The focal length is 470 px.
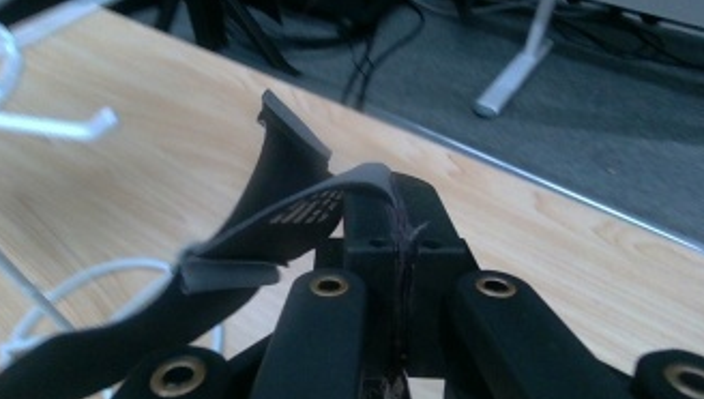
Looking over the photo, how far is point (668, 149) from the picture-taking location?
1.311m

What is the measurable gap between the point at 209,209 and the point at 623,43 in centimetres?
178.1

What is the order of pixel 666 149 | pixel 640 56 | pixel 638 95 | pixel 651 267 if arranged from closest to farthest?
pixel 651 267
pixel 666 149
pixel 638 95
pixel 640 56

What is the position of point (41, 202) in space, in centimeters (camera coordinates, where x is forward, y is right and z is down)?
(37.7, -25.8, 0.3)

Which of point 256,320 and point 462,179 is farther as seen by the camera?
point 462,179

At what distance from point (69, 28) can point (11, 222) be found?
1.042 feet

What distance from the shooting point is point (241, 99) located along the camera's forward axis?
47.1 cm

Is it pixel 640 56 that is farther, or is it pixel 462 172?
pixel 640 56

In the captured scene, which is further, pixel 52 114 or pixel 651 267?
pixel 52 114

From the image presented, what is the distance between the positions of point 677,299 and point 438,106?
3.827ft

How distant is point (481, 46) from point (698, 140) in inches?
28.41

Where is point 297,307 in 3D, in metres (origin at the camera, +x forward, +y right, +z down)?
(0.069, -0.008, 0.016)

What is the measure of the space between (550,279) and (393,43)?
148.4cm

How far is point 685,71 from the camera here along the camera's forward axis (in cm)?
156.0

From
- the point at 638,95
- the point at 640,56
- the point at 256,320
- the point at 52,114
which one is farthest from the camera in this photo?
the point at 640,56

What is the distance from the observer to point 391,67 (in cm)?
158.0

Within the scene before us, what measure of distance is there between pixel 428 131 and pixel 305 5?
0.685 m

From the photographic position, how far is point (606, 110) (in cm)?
142.6

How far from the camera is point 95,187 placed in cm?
38.9

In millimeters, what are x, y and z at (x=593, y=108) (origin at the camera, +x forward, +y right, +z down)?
(1432, 734, -278)

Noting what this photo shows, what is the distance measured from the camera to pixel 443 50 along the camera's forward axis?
1.653 m

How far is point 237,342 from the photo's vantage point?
0.301 metres

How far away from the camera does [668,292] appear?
0.331 metres
